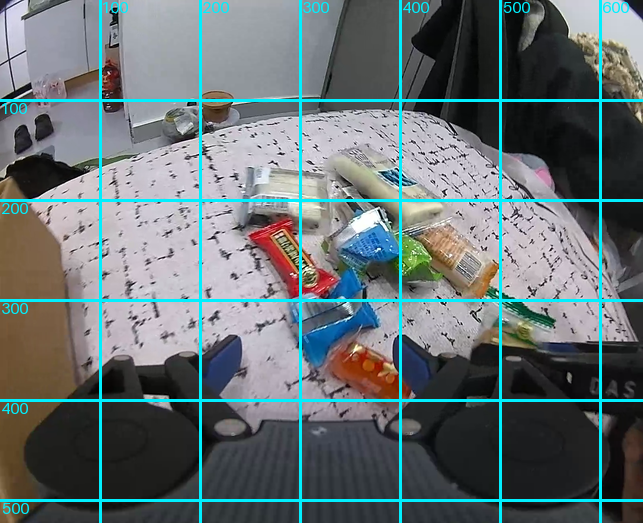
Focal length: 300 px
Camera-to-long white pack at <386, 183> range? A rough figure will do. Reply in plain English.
Around 23 centimetres.
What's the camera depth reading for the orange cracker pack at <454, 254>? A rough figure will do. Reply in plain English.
23 centimetres from the camera.
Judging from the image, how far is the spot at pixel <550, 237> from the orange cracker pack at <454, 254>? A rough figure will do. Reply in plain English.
Estimated: 18 centimetres.
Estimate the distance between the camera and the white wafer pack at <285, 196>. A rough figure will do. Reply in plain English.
Estimated at 23 centimetres.
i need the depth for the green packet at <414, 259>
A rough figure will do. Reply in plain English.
Somewhere near 21 centimetres.
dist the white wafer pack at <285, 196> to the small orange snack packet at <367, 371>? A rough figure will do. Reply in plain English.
14 centimetres
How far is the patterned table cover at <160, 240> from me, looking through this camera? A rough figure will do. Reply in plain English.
Close to 22 centimetres.
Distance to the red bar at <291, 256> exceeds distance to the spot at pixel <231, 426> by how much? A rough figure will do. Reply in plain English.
The red bar at <291, 256> is 15 centimetres farther back.
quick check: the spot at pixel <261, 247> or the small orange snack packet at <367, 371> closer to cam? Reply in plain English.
That's the small orange snack packet at <367, 371>.
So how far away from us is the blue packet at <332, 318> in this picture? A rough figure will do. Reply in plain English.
Its depth is about 18 centimetres.
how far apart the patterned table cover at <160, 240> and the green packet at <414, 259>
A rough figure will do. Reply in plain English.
It comes to 20 centimetres.
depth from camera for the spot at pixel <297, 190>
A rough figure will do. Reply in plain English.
Its depth is about 24 centimetres.
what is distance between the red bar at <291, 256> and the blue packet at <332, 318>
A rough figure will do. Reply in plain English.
Around 6 centimetres.
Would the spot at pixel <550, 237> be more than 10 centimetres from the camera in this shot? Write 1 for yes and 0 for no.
1
